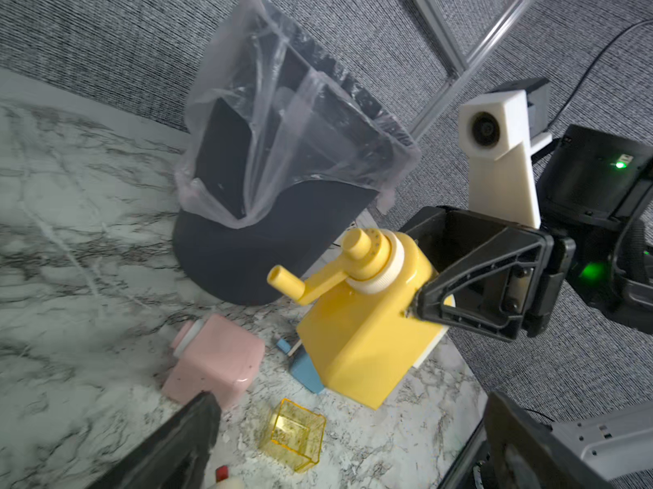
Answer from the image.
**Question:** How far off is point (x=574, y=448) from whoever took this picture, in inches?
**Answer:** 13.1

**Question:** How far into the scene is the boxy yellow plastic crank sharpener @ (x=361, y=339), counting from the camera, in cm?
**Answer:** 13.9

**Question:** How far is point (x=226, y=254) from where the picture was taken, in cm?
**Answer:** 31.7

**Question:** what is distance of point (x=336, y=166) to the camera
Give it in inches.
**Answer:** 9.7

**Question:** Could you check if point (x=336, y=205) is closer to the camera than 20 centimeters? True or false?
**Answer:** false

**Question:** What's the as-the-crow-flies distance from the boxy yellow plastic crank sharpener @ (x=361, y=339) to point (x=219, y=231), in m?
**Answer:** 0.213

